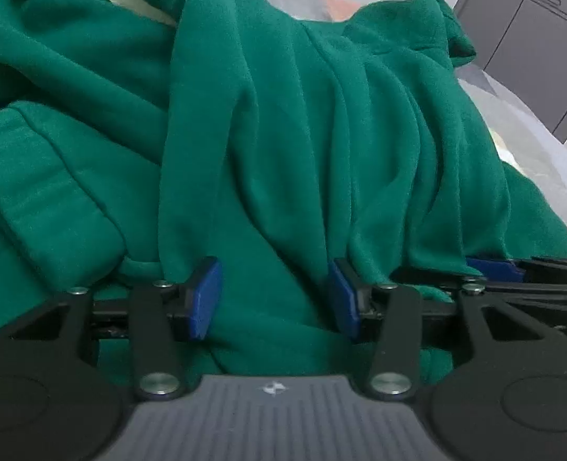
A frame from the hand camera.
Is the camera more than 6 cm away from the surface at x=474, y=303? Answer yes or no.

Yes.

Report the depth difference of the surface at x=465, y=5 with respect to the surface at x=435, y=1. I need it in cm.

Taking the surface at x=435, y=1 as the reference, the surface at x=465, y=5 is farther away by 117.4 cm.

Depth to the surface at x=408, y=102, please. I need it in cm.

Judging by eye, the surface at x=408, y=102 is 20.4 cm from the camera.

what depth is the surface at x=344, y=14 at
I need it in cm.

The surface at x=344, y=14 is at a depth of 59.3 cm.

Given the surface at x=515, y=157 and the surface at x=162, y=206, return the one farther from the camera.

As for the surface at x=515, y=157 and the surface at x=162, y=206, the farther away is the surface at x=515, y=157.

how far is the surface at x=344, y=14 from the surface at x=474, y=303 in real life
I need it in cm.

A string stretched from the surface at x=474, y=303 to the surface at x=344, y=14 would measure 63.8 cm.

